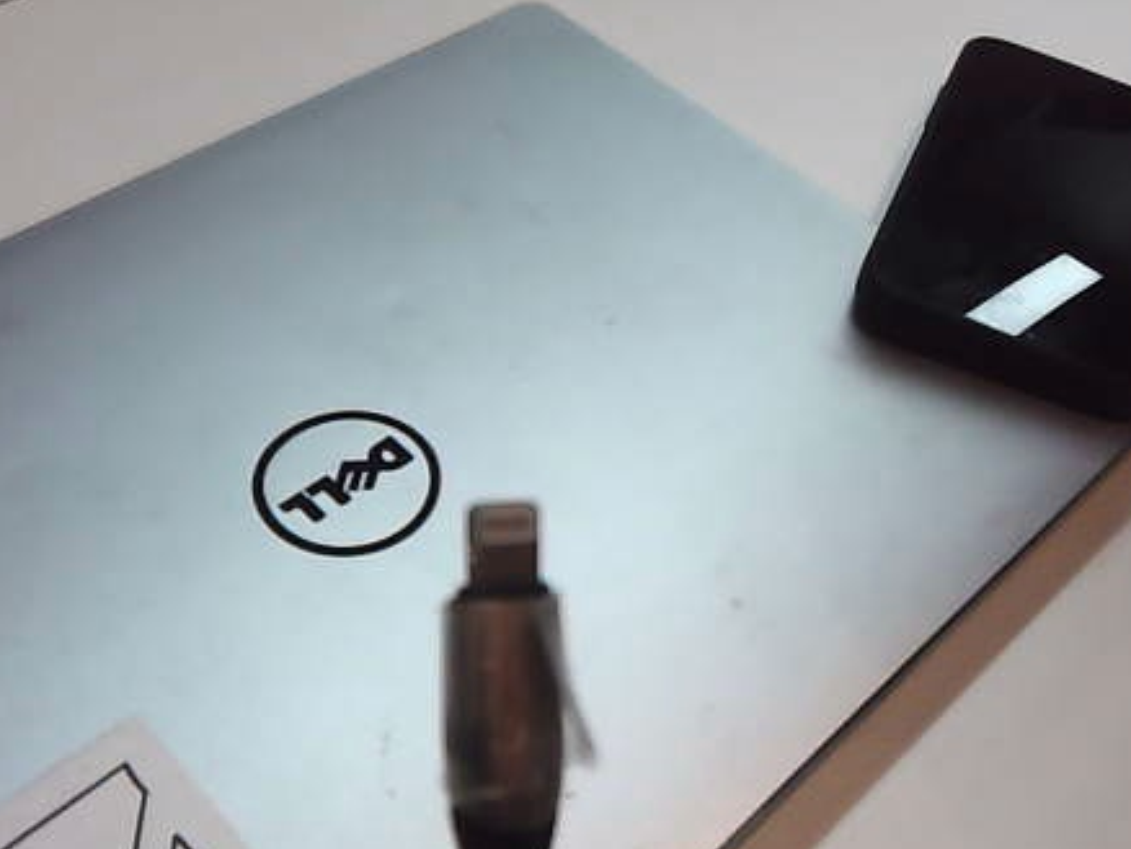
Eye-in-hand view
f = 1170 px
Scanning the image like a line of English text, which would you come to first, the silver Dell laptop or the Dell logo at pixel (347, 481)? The silver Dell laptop
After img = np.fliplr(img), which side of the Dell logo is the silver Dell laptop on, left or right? Right
